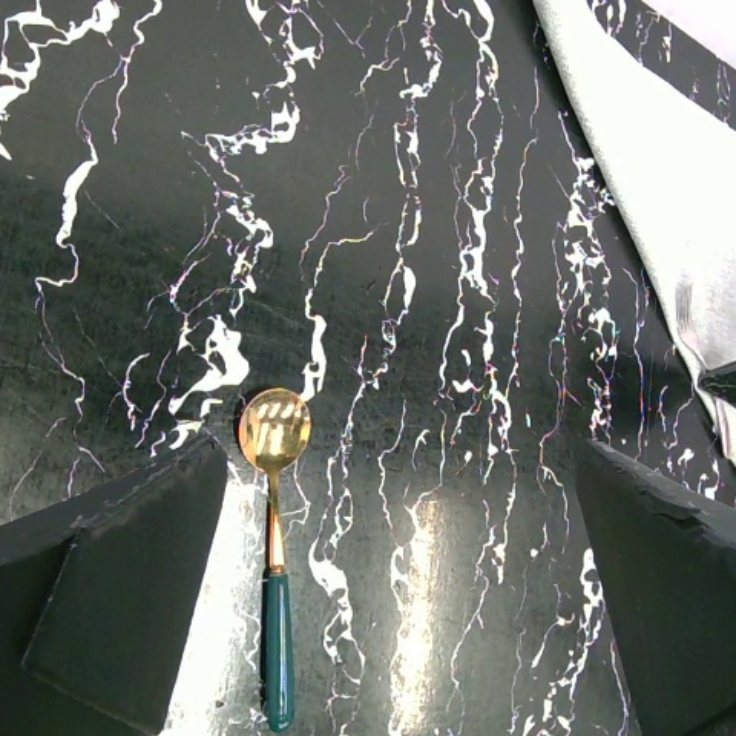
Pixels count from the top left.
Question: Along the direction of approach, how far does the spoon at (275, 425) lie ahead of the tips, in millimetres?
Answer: Approximately 106 millimetres.

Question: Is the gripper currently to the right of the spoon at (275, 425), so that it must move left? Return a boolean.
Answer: True

